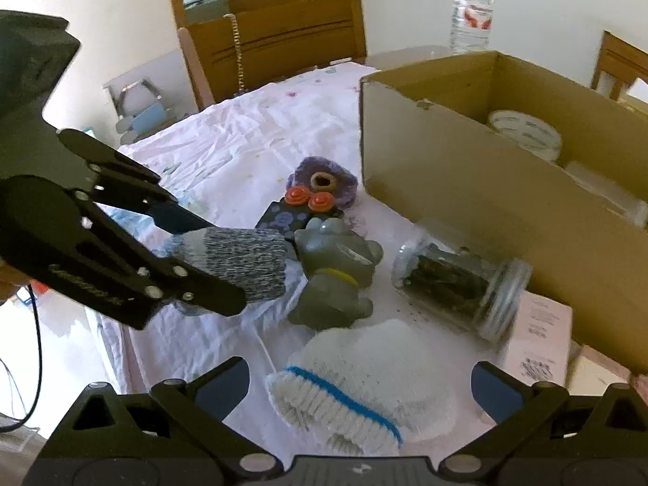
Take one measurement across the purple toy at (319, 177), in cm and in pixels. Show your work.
True size ~ 5.3 cm
Edge pixels: (296, 169), (356, 192)
Size in the image = sqrt((356 - 296)**2 + (192 - 169)**2) = 64 px
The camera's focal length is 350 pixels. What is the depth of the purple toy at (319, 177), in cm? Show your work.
Distance = focal length * true size / size in the image = 350 * 5.3 / 64 = 29.0 cm
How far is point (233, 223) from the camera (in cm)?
28.2
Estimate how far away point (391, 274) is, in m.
0.23
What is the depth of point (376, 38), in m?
1.51
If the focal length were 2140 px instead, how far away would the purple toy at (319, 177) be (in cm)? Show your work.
Distance = focal length * true size / size in the image = 2140 * 5.3 / 64 = 177.2 cm
